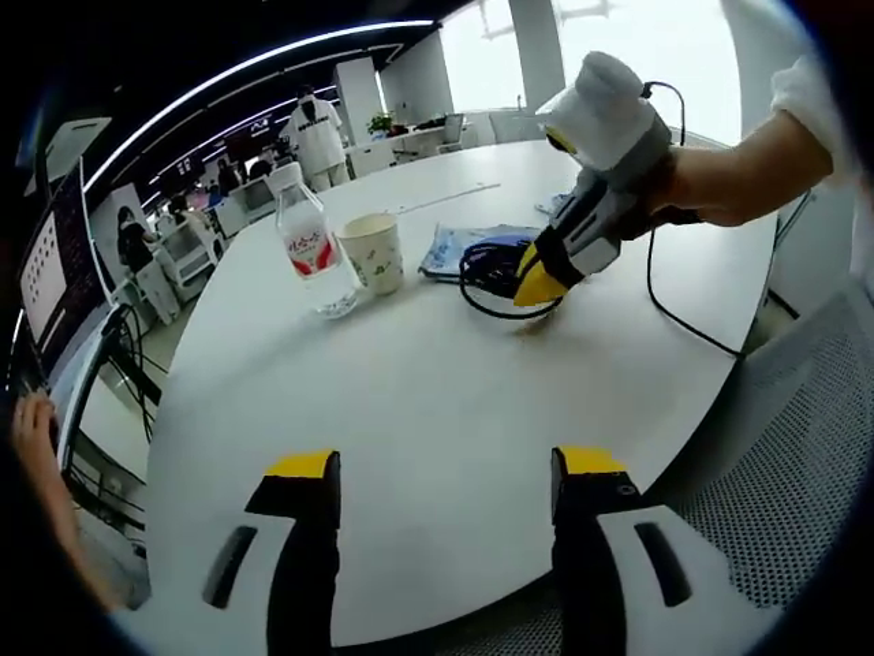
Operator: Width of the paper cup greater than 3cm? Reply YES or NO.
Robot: YES
